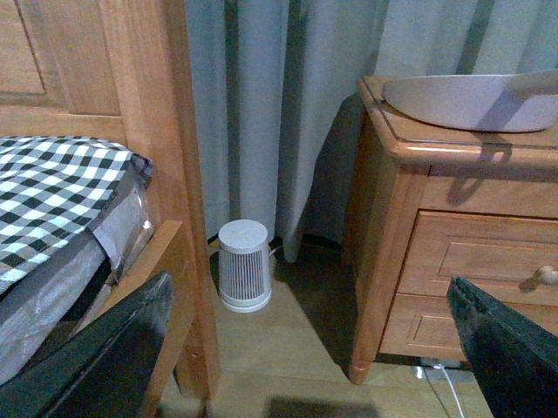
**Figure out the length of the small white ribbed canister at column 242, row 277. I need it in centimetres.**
Along its longest axis, the small white ribbed canister at column 242, row 277 measures 22.4 cm.

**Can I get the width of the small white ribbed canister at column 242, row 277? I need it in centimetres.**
Side to side, the width of the small white ribbed canister at column 242, row 277 is about 12.4 cm.

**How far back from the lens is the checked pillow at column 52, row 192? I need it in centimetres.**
The depth of the checked pillow at column 52, row 192 is 28.9 cm.

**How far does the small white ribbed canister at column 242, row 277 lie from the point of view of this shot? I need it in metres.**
The camera is separated from the small white ribbed canister at column 242, row 277 by 0.816 m.

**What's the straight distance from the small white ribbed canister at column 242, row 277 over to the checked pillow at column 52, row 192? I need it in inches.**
A straight line from the small white ribbed canister at column 242, row 277 to the checked pillow at column 52, row 192 would be 22.2 in long.

